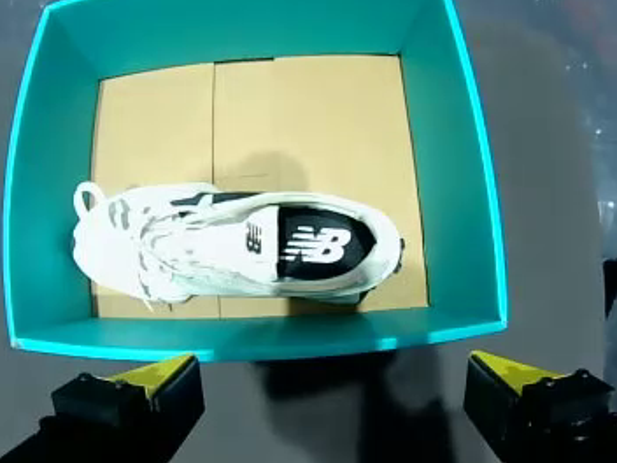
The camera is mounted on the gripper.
Question: the shoe seen at x=191, y=239 broader than 100 mm
Answer: No

Question: Could you check which is nearer to the camera, the shoe seen at x=191, y=239 or the teal shoebox seen at x=284, y=7?
Answer: The shoe

